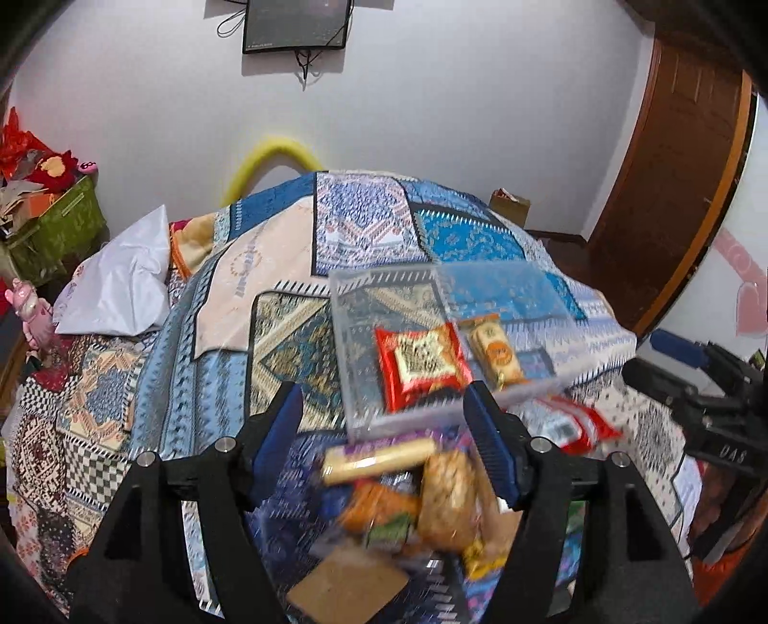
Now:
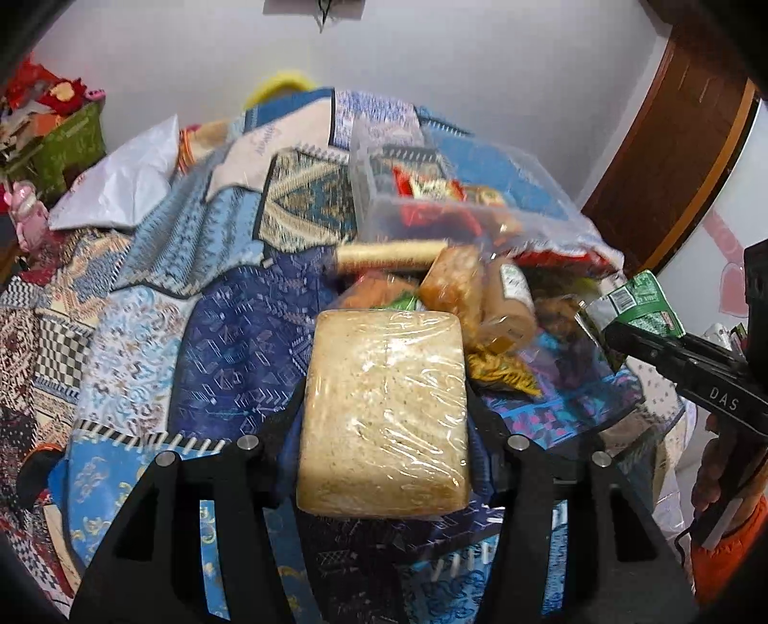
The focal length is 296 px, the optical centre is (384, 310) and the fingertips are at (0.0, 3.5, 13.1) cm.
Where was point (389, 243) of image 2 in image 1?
[375, 444]
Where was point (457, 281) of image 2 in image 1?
[449, 525]
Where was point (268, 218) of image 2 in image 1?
[257, 393]
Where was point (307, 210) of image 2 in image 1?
[295, 378]
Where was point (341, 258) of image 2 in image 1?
[328, 477]
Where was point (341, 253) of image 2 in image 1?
[328, 470]
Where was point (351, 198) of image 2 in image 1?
[339, 359]
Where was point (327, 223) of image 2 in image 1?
[316, 402]
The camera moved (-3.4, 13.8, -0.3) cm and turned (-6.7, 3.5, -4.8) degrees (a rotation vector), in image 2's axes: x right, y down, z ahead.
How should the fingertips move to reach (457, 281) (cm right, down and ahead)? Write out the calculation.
In image 1: (449, 525)
Lens distortion: too large to triangulate
Estimated depth: about 17.8 cm
Right of the camera = (x - centre x) * depth / focal length = (457 - 384) * 17.8 / 296 = 4.4 cm
Down from the camera = (y - centre y) * depth / focal length = (281 - 310) * 17.8 / 296 = -1.7 cm
From the fingertips = (right, down, depth) - fingertips = (4.4, -1.7, 17.8) - (0.0, 3.5, 13.1) = (4.4, -5.2, 4.7) cm
Is that point where the fingertips would close? no
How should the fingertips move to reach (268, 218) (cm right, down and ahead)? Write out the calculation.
In image 1: (257, 393)
Lens distortion: too large to triangulate
Estimated depth: about 28.4 cm
Right of the camera: about -12.3 cm
Down from the camera: about -9.6 cm
From the fingertips = (right, down, depth) - fingertips = (-12.3, -9.6, 28.4) - (0.0, 3.5, 13.1) = (-12.3, -13.1, 15.3) cm
Is that point where the fingertips would close? no
